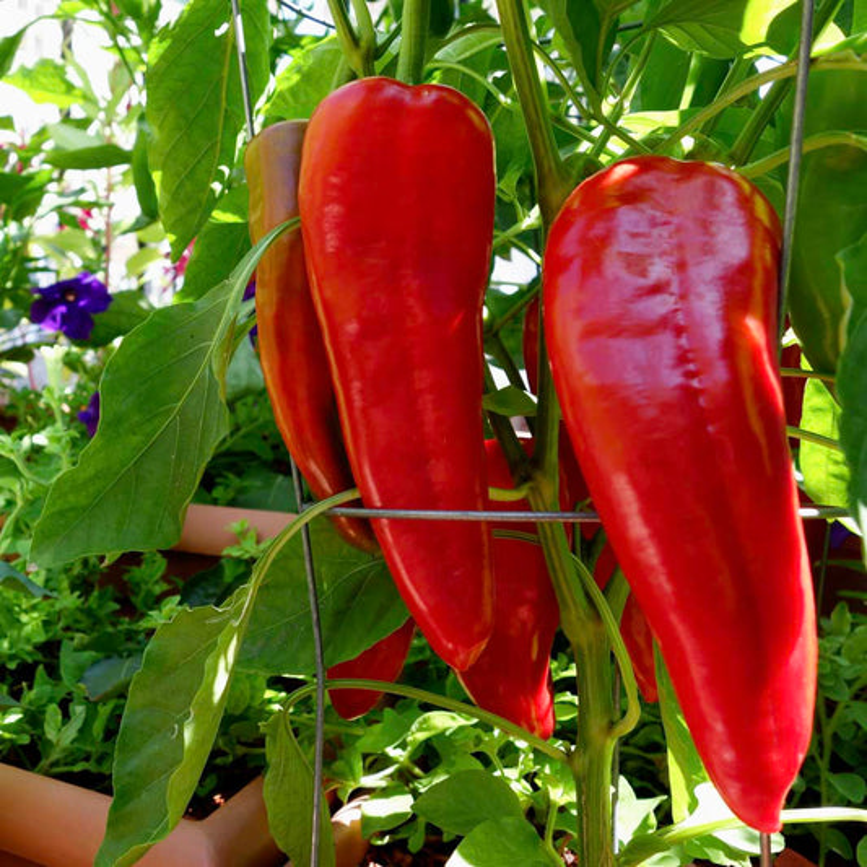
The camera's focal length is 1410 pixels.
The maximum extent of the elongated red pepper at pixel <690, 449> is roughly 15.0 centimeters.
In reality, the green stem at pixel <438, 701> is 0.3 centimeters wide.
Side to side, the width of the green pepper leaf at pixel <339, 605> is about 5.2 centimeters.
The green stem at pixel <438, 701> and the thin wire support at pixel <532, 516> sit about 9.0 centimeters from each other.
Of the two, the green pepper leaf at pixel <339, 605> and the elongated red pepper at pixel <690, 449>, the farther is the green pepper leaf.
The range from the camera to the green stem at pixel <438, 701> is 40.5 centimeters.
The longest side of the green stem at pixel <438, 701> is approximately 7.8 centimeters.
